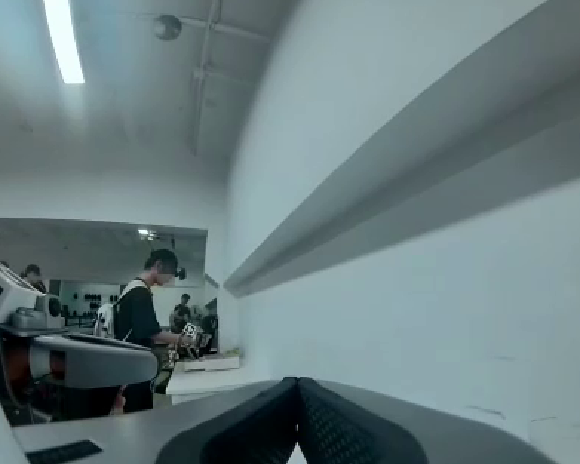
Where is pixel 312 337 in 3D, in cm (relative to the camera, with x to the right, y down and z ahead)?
(8.6, 40.9, 80.6)

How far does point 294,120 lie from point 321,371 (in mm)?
934

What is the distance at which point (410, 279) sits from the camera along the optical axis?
17.86 inches

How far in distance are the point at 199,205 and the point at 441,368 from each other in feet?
9.297

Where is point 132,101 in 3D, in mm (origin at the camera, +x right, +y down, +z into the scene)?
(-1700, -1476, 2057)

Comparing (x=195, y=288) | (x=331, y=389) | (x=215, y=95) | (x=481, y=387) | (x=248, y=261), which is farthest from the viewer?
(x=195, y=288)

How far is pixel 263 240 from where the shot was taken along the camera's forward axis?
0.989 metres

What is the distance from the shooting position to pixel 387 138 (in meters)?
0.401

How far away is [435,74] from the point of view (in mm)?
269

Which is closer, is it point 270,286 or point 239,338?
point 270,286

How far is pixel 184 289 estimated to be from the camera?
430.2 cm

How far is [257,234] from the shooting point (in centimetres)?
109.6

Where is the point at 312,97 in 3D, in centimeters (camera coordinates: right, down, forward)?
(6.9, -44.2, 69.0)

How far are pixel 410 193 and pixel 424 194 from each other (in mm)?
44

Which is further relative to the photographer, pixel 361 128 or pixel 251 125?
pixel 251 125

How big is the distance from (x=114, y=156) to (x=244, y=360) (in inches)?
115.07

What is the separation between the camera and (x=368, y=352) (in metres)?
0.523

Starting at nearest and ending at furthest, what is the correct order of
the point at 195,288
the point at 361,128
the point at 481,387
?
1. the point at 481,387
2. the point at 361,128
3. the point at 195,288

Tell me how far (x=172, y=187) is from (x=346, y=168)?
271.2 cm

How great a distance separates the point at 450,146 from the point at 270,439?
542 mm

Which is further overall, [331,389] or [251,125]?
[251,125]

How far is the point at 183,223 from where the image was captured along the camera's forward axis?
8.406 feet

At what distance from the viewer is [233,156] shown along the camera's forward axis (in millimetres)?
2523
